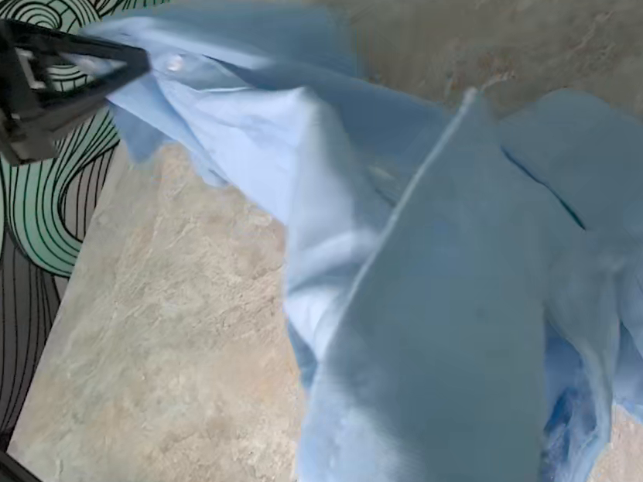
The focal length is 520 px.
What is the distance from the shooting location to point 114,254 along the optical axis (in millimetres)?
753

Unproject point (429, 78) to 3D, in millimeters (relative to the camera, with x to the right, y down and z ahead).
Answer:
(103, -147, 493)

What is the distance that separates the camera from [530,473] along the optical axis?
7.9 centimetres

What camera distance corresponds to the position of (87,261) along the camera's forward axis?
2.584ft

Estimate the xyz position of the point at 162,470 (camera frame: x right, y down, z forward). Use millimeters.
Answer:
(-145, 215, 617)

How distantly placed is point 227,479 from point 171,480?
7.6 cm

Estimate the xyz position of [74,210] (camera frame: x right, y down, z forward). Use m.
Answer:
(-0.307, -0.041, 0.842)

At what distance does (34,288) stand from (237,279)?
13.87 inches

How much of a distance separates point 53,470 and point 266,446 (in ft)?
1.036

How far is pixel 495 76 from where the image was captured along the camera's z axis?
0.443 m

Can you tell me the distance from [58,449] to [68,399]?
0.051 metres

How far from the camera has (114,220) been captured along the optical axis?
0.769 metres

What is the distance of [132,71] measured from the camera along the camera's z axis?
415 mm

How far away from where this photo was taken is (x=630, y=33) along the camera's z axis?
1.201ft

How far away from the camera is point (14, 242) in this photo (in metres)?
0.807

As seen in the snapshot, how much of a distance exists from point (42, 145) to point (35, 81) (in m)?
0.042

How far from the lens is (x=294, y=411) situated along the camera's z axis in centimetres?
52.0
